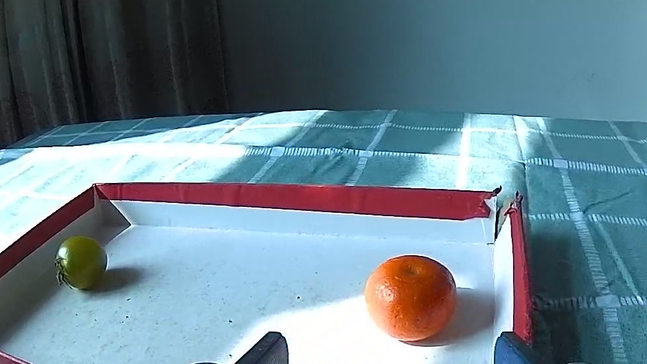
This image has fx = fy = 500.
Operator: Which has fewer pixel columns between it and the image's right edge: the orange at 410,297 or the green tomato at 82,258?
[A] the green tomato
[B] the orange
Robot: B
Operator: So that the arms' paths don't cross, which object should the right-hand arm in the image handle, the green tomato at 82,258 or the orange at 410,297?
[A] the orange
[B] the green tomato
Robot: A
